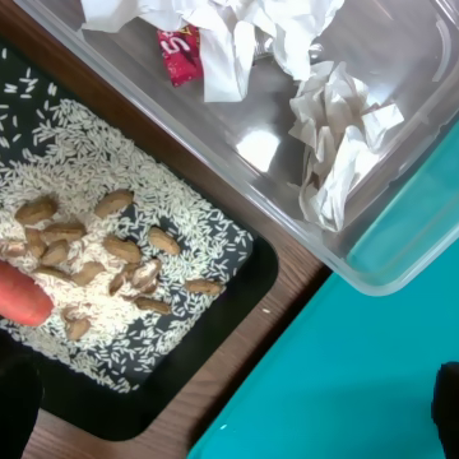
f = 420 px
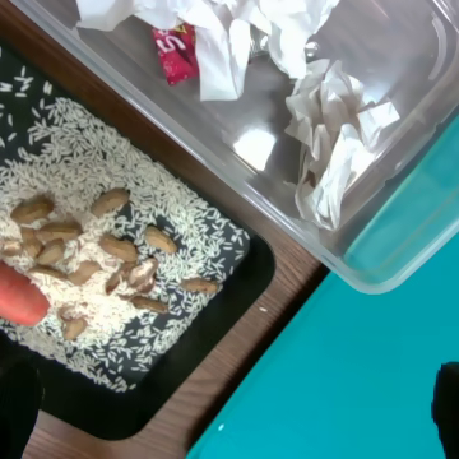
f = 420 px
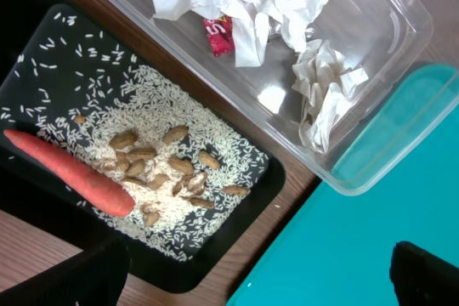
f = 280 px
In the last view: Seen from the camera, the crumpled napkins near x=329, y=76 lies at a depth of 23.2 cm.
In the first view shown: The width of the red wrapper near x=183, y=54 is 2.0 cm.
